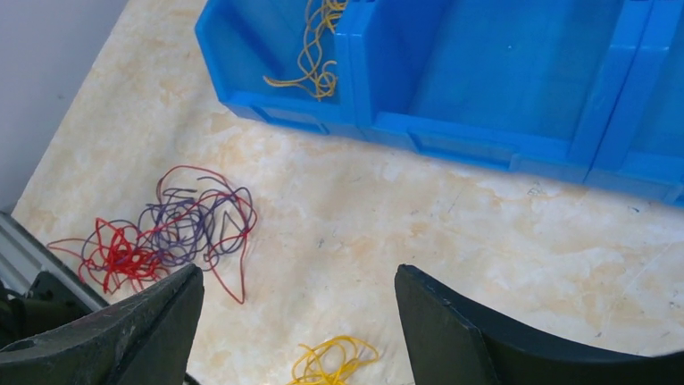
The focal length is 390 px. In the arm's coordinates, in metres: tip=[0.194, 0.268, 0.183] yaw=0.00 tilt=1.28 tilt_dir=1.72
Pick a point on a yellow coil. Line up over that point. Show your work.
Yellow coil: pixel (335, 375)
Where the gripper would land: (404, 320)
Gap right in the image ≈ -0.057 m
Gap up in the image ≈ -0.039 m
Image right, in the arm's axes = (cos(yaw), sin(yaw)) = (cos(0.00), sin(0.00)) = (1.000, 0.000)
Image up, in the arm's axes = (-sin(yaw), cos(yaw)) = (0.000, 1.000)
Move = gap right × image right + gap up × image up = -0.057 × (1.000, 0.000) + (-0.039) × (0.000, 1.000) = (-0.057, -0.039) m
New position = tip + move = (0.194, 0.268) + (-0.057, -0.039) = (0.137, 0.229) m
Length of the move = √((-0.057)² + (-0.039)²) = 0.069 m
Lined up before the move (within 0.02 m)? 0.069 ≥ 0.02, so no
